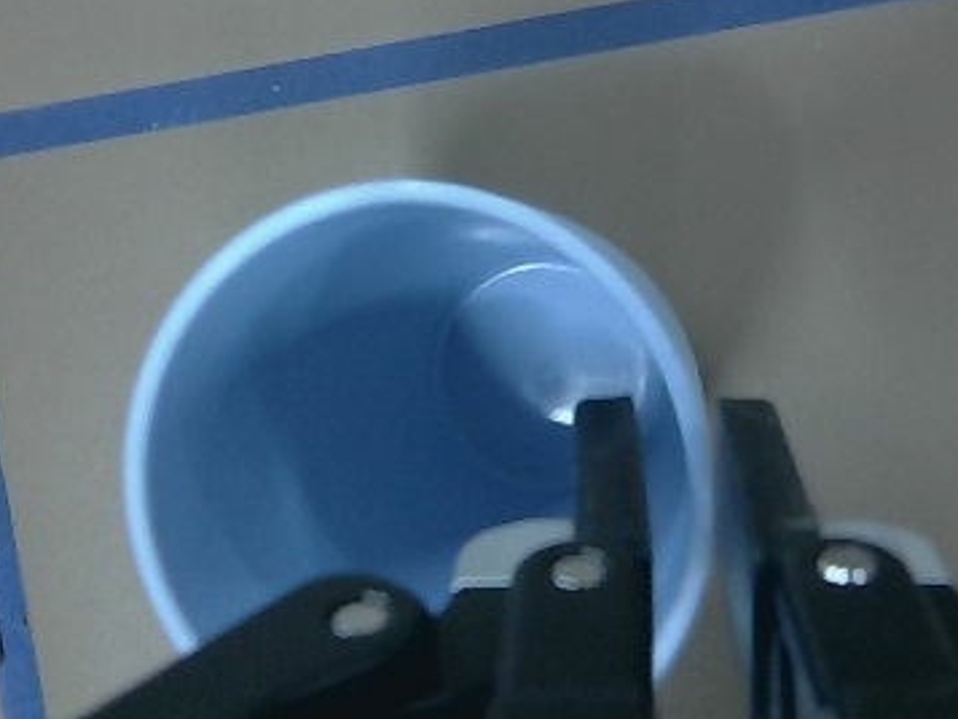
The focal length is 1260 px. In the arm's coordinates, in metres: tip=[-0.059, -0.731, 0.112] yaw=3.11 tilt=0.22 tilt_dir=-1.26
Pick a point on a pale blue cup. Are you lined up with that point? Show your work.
Pale blue cup: pixel (382, 409)
Spot straight below the gripper: (678, 482)
Gap right in the image ≈ -0.059 m
Gap up in the image ≈ -0.005 m (as if seen from straight overhead; perspective puts the point's pixel above the landing spot)
Image right, in the arm's axes = (cos(yaw), sin(yaw)) = (cos(3.11), sin(3.11)) = (-1.000, 0.032)
Image up, in the arm's axes = (-sin(yaw), cos(yaw)) = (-0.032, -1.000)
Move = gap right * image right + gap up * image up = -0.059 * (-1.000, 0.032) + (-0.005) * (-0.032, -1.000) = (0.059, 0.003) m
Target = tip + move = (-0.059, -0.731) + (0.059, 0.003) = (0.000, -0.728) m
Distance to move = sqrt(0.059^2 + 0.003^2) = 0.059 m
Lined up (within 0.02 m)? 0.059 >= 0.02, so no
